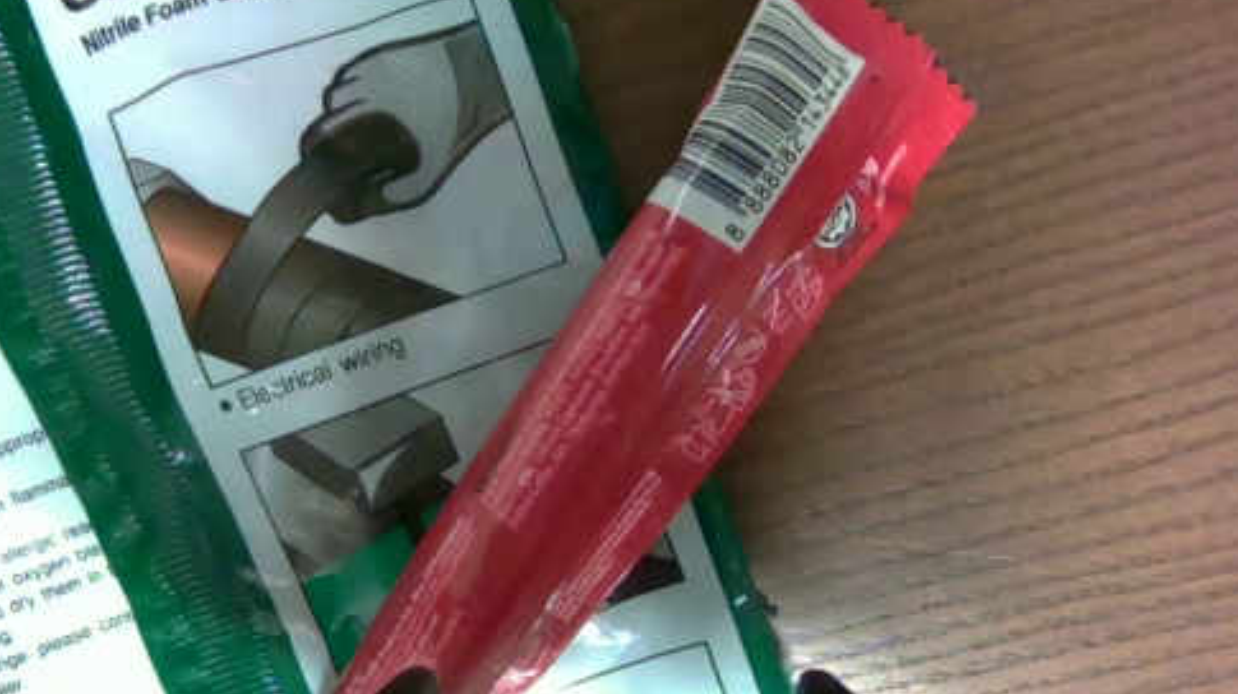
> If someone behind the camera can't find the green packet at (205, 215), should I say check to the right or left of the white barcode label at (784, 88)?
Left.
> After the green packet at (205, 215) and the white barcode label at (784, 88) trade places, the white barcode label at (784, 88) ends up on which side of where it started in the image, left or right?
Left.
